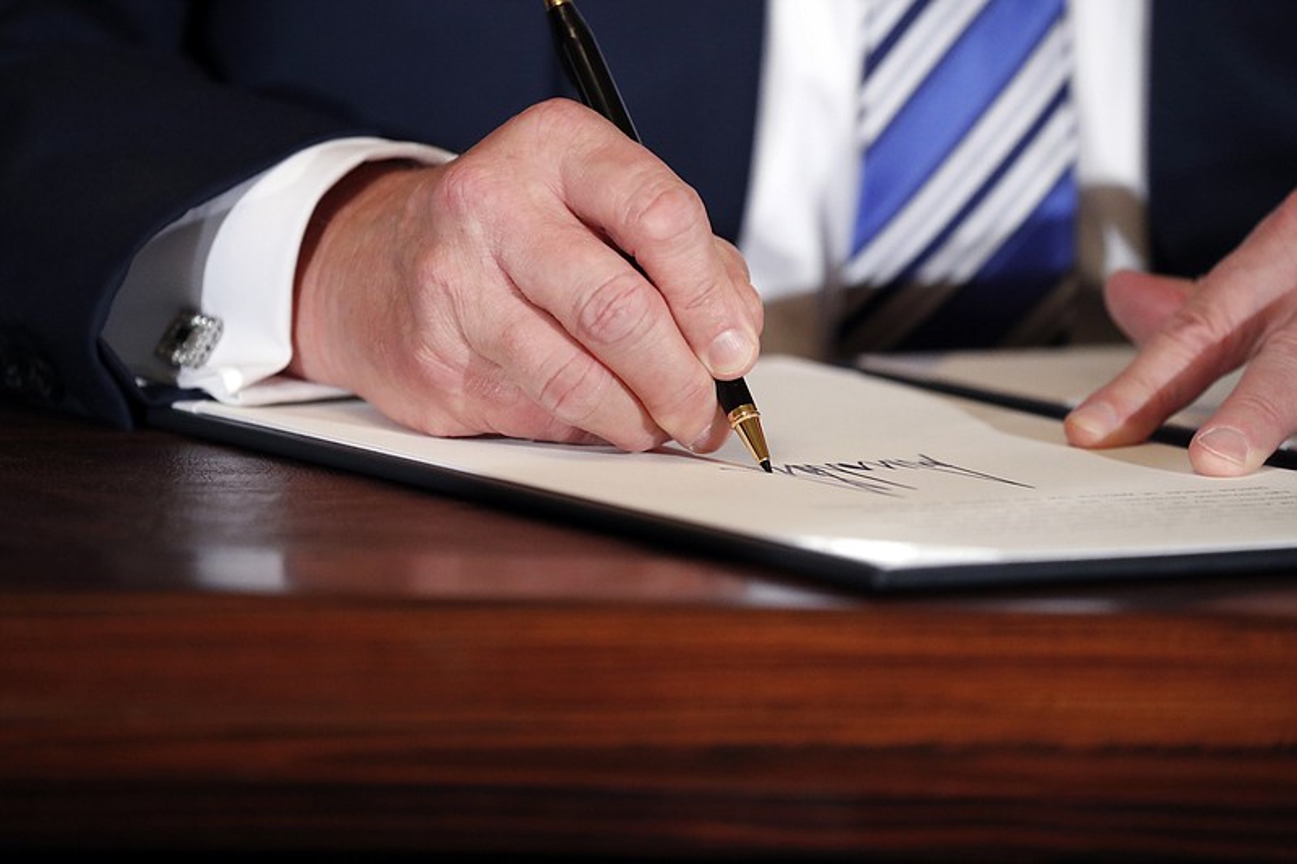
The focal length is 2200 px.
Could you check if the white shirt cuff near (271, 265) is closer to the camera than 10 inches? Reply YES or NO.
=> NO.
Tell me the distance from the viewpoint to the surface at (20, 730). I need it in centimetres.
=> Estimated at 37.2 centimetres.
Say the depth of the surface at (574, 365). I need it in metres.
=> I'd estimate 0.484 metres.
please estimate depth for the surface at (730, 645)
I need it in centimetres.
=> It's 37.3 centimetres away.
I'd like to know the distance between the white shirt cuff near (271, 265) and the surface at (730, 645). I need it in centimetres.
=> The distance is about 23.6 centimetres.
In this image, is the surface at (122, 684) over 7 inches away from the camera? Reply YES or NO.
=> YES.
